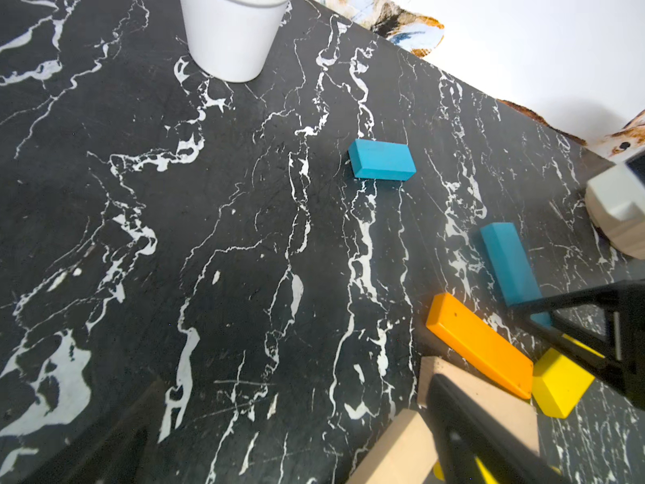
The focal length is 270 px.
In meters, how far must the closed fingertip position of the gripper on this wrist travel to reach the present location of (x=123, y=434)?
0.052

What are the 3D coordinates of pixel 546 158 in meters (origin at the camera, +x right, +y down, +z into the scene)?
(0.299, -0.106, 0.394)

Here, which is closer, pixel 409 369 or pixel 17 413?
pixel 17 413

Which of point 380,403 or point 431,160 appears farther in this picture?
point 431,160

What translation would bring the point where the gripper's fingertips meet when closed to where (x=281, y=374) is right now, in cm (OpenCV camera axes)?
(-1.7, 2.7, 6.8)

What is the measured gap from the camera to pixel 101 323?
0.135 m

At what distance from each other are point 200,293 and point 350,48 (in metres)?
0.304

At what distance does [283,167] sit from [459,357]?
0.641 feet

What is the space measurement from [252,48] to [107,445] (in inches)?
9.33

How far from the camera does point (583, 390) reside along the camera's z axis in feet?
0.783

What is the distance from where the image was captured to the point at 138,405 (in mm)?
74

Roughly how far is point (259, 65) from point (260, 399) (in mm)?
242

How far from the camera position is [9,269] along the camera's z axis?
4.95 inches

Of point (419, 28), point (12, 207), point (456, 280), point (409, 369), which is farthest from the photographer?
point (419, 28)

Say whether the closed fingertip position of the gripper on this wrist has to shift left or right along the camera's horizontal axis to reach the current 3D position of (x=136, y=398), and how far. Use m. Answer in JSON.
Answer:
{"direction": "left", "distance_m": 0.045}

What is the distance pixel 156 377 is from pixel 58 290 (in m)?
0.068

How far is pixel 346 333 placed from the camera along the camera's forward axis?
0.625 feet

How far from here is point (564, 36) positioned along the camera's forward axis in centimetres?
37.0

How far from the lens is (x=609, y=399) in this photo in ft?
0.886

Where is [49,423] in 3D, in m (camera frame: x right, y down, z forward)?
(-0.126, 0.078, 0.115)

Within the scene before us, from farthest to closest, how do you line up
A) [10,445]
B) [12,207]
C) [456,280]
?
[456,280], [12,207], [10,445]

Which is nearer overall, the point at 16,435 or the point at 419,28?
the point at 16,435

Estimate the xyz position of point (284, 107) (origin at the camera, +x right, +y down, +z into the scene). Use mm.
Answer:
(-36, -115, 242)

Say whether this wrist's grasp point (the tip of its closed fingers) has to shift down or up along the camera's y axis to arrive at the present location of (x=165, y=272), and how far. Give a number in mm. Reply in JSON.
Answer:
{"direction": "up", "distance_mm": 31}

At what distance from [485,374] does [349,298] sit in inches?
4.66

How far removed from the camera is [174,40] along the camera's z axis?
0.220 m

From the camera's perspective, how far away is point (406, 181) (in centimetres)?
26.8
